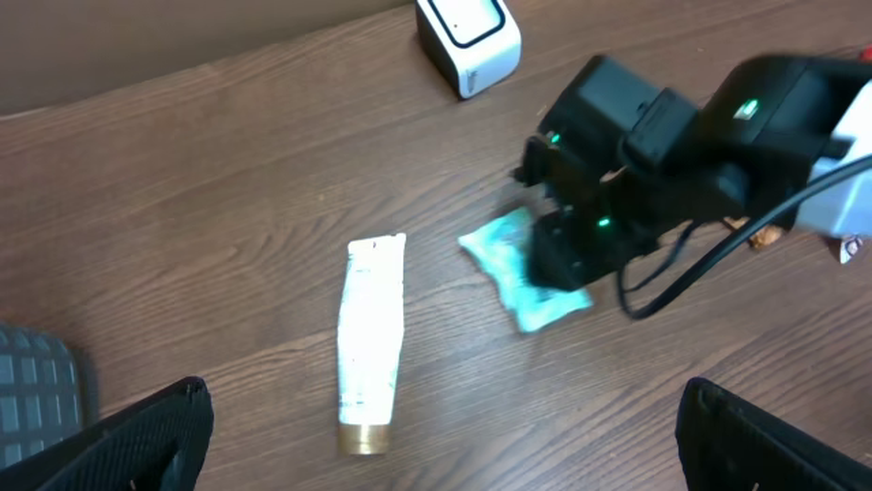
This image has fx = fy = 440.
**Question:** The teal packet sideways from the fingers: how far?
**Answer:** It comes to 2.6 in to the right.

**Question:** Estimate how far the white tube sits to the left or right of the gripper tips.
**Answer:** About 2.6 in to the left, I think.

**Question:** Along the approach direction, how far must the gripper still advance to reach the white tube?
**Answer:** 11.9 in forward.

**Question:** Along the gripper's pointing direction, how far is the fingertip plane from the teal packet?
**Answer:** 14.9 in more.

